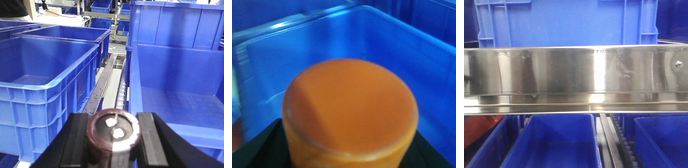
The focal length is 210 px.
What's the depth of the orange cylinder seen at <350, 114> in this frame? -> 71 millimeters
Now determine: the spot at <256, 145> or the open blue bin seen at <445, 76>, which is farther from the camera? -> the open blue bin seen at <445, 76>
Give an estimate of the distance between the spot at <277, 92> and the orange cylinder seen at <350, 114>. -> 447 millimeters
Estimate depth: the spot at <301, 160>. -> 73 millimeters
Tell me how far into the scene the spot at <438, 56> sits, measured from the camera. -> 343 millimeters
